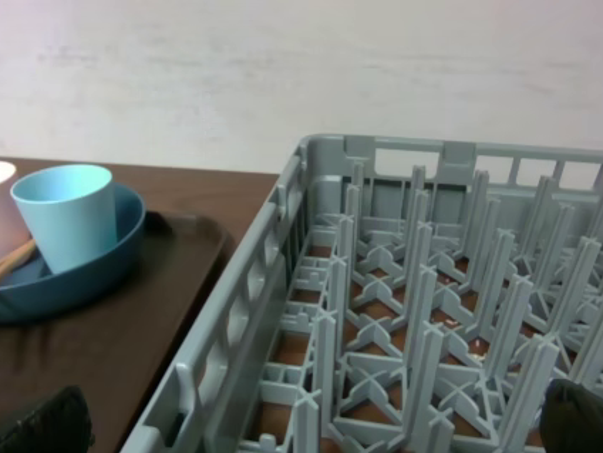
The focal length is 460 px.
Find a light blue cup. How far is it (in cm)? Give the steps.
Position in the image: (78, 235)
Edge pixels: (31, 231), (113, 191)
Size in the image = sqrt((113 - 31)^2 + (231 - 191)^2) = 91 px
Physical size ≈ 6.9 cm
Depth = focal length * physical size / size in the image = 460 * 6.9 / 91 = 34.9 cm
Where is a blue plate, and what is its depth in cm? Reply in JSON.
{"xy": [34, 294], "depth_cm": 33.7}
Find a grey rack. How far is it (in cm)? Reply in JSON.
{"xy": [458, 311], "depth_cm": 36.3}
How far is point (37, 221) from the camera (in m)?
0.353
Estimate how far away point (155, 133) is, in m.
0.616
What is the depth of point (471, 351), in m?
0.337
